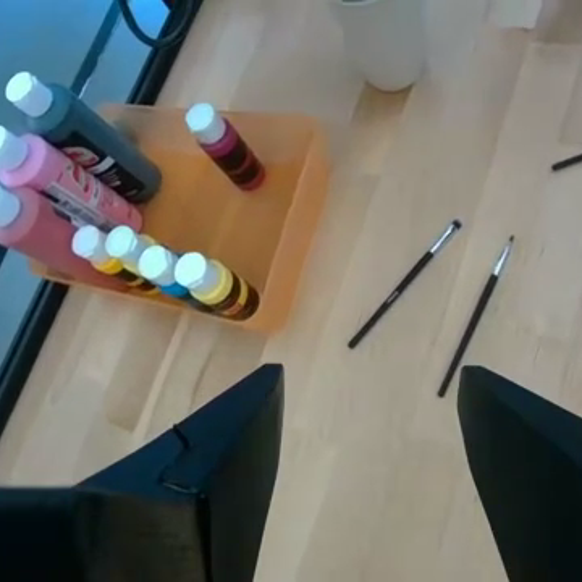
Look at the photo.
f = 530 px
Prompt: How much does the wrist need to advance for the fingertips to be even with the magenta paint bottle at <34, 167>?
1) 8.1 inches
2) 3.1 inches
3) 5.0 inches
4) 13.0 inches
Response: 4

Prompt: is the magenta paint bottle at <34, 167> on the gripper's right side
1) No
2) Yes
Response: 1

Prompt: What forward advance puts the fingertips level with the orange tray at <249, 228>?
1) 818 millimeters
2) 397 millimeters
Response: 2

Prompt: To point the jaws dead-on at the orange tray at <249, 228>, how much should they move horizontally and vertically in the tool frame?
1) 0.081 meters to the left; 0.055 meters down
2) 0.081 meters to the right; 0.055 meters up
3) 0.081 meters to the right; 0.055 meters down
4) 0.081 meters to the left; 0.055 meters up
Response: 1

